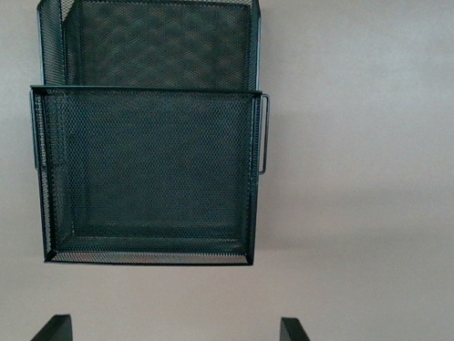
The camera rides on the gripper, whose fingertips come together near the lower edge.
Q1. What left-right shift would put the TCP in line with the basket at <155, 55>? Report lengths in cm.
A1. 5.4 cm left

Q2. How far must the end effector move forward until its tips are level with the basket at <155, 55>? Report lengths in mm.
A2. 370 mm

